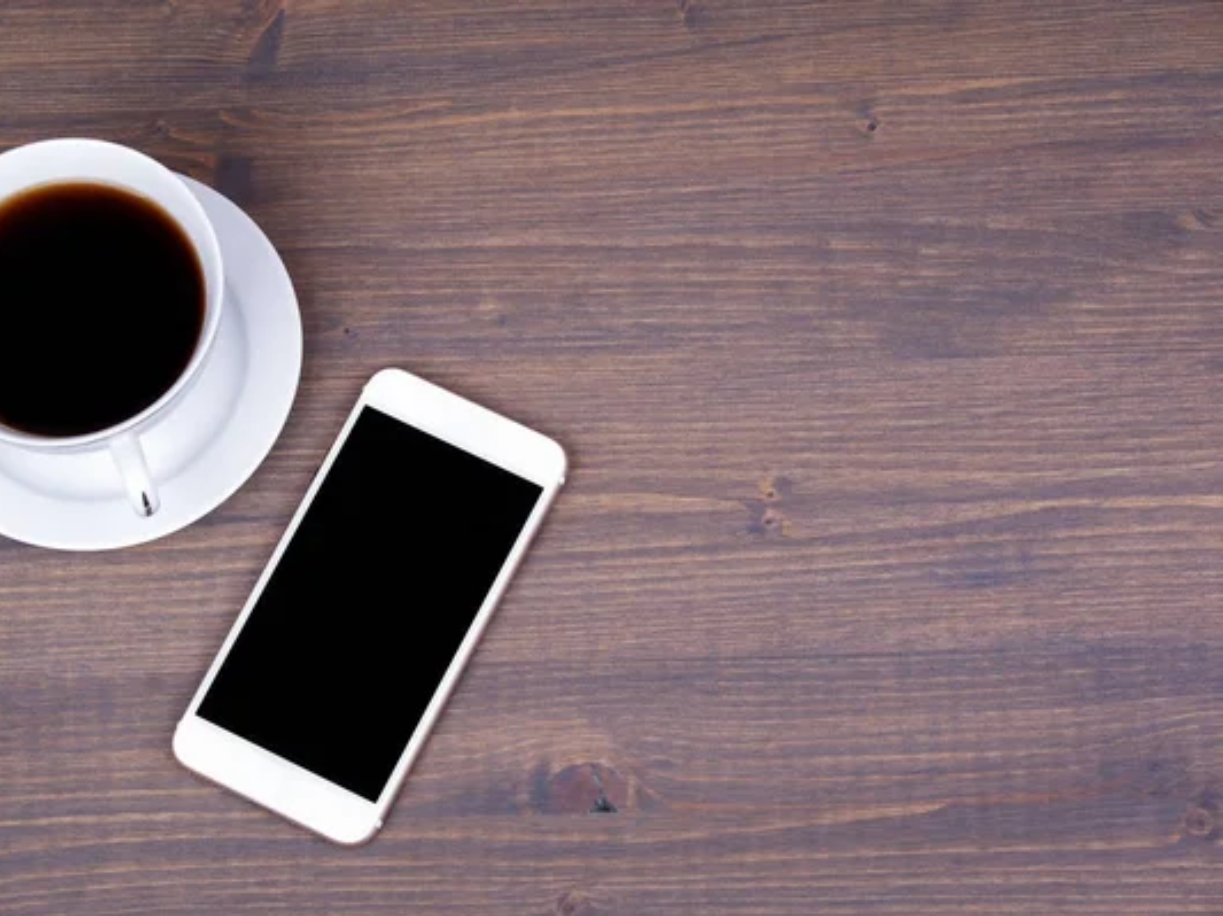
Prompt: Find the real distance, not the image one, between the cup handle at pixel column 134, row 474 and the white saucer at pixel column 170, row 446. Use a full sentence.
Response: The white saucer at pixel column 170, row 446 lies at a distance from the cup handle at pixel column 134, row 474 of about 4.1 cm.

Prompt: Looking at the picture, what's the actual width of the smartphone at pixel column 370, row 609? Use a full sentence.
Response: The real width of the smartphone at pixel column 370, row 609 is roughly 6.8 cm.

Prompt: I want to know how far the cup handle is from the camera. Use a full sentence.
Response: The image puts the cup handle at a depth of 68.1 cm.

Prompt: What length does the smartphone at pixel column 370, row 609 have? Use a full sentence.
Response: Along its longest axis, the smartphone at pixel column 370, row 609 measures 14.0 cm.

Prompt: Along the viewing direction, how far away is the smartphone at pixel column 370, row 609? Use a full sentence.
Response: The distance from the camera to the smartphone at pixel column 370, row 609 is 73.5 cm.

